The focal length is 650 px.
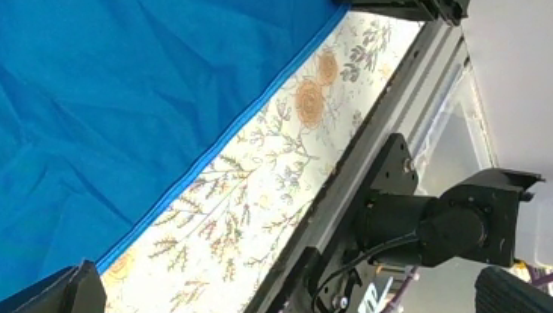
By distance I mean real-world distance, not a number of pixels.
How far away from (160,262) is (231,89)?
12.9 cm

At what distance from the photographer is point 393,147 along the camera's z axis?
627 mm

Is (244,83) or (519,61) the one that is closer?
(244,83)

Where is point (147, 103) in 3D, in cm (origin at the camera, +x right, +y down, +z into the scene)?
(-7.7, -3.1, 39.3)

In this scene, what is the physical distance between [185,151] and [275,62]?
0.117 metres

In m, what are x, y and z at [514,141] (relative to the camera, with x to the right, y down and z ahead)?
(0.318, -0.020, 0.862)

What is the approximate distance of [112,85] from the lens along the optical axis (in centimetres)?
37.3

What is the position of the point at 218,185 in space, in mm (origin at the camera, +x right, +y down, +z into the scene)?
(-39, 20, 443)

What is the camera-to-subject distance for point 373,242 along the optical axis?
567mm

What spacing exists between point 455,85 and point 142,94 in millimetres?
479

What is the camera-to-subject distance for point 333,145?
0.560 m

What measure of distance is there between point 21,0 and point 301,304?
12.16 inches

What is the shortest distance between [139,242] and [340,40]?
27.3 cm

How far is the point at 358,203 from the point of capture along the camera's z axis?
0.578 metres

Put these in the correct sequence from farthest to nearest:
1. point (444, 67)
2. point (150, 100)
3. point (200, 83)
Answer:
point (444, 67), point (200, 83), point (150, 100)

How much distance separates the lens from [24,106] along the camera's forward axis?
12.98 inches

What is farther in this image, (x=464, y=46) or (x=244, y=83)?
(x=464, y=46)

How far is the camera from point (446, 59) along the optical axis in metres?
0.751

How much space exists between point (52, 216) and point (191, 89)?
0.128 metres

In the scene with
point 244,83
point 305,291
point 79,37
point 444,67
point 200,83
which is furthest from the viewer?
point 444,67

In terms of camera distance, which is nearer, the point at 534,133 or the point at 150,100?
the point at 150,100

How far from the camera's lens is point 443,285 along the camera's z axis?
2.445ft

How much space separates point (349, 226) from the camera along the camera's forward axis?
1.861 ft
